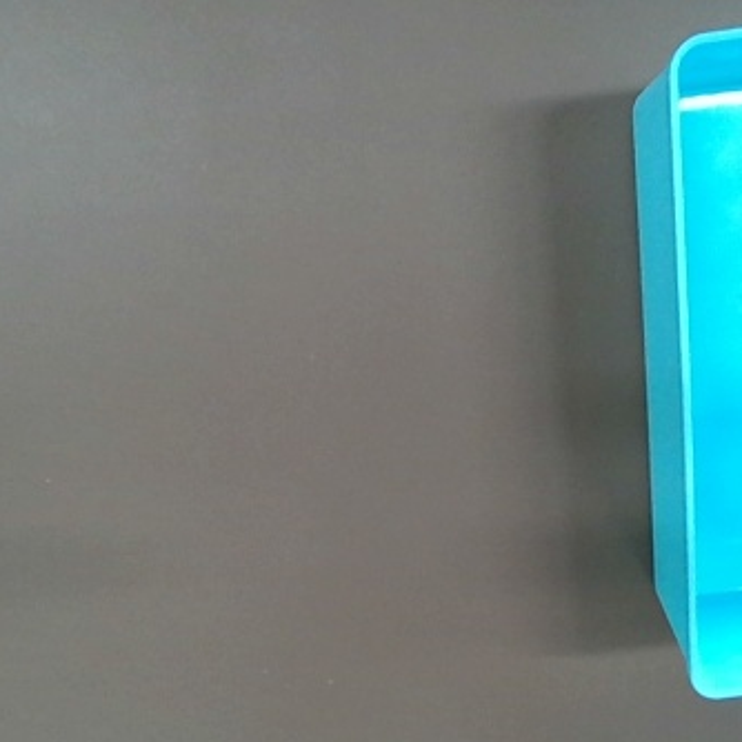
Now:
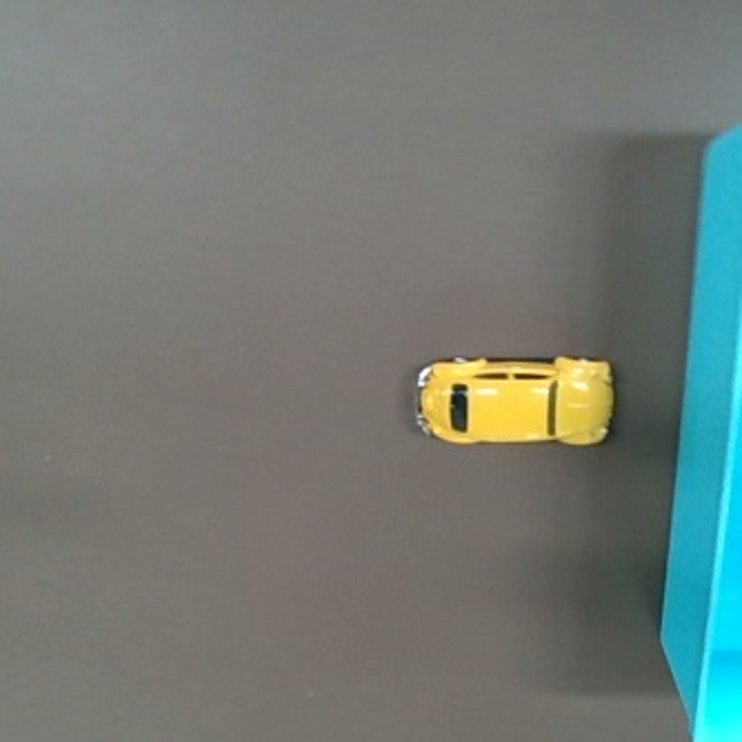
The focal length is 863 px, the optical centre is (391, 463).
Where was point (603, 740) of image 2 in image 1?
[612, 695]
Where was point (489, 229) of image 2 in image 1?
[436, 211]
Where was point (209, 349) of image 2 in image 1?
[182, 361]
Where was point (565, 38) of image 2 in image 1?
[484, 17]
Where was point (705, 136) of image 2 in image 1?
[636, 92]
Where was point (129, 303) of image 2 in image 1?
[99, 326]
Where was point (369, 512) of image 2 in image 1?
[356, 499]
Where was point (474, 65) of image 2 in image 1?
[399, 54]
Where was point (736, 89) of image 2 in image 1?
[657, 44]
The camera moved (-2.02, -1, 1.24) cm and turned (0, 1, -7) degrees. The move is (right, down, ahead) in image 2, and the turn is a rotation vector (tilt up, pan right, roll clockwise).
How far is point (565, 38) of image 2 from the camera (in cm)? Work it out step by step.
Same point in image 1: (484, 17)
Lens distortion: small
Corrected for the turn = (484, 17) rotated by (0, -1, 7) degrees = (522, 32)
Parallax in x = 522 - 565 = -43 px
Pixels from centre = 522 - 391 = 131 px
Depth = (focal length * move right - pixels from centre * move ahead) / parallax = (863 * (-2.02) - 131 * 1.24) / (-43) = (-1743.26 - 162.44) / (-43) = -1905.7 / (-43) = 44.3 cm
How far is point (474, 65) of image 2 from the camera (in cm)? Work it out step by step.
Same point in image 1: (399, 54)
Lens distortion: small
Corrected for the turn = (399, 54) rotated by (0, -1, 7) degrees = (434, 57)
Parallax in x = 434 - 474 = -40 px
Pixels from centre = 434 - 391 = 43 px
Depth = (focal length * move right - pixels from centre * move ahead) / parallax = (863 * (-2.02) - 43 * 1.24) / (-40) = (-1743.26 - 53.32) / (-40) = -1796.58 / (-40) = 44.9 cm
